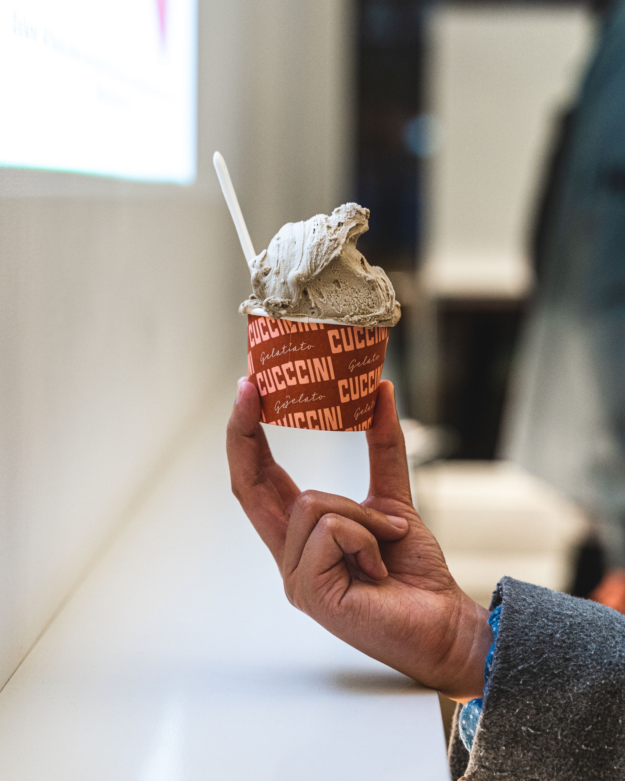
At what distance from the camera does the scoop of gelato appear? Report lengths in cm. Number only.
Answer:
56.3
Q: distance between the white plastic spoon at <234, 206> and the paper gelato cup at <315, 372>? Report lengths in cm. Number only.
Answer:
9.6
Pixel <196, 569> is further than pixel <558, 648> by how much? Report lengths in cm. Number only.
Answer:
15.1
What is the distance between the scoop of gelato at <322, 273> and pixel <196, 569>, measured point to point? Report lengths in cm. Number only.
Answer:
19.7
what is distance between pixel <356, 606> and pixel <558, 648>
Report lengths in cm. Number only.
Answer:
9.1
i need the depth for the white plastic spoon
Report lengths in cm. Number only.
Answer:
58.0
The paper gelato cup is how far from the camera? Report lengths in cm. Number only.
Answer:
56.6
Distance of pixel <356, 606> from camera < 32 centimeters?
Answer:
Nope.
